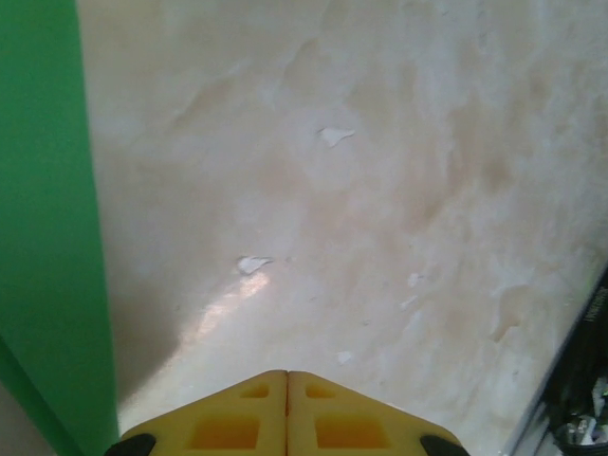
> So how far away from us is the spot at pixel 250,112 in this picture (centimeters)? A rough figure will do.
Somewhere near 12 centimeters.
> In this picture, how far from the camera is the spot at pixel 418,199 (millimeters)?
175 millimeters, roughly.
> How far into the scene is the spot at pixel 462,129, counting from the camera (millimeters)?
The spot at pixel 462,129 sits about 196 millimeters away.
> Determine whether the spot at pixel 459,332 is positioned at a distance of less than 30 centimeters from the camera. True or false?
true
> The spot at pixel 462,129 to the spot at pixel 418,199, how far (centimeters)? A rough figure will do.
The distance is about 5 centimeters.
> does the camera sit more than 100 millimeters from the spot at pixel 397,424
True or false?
false
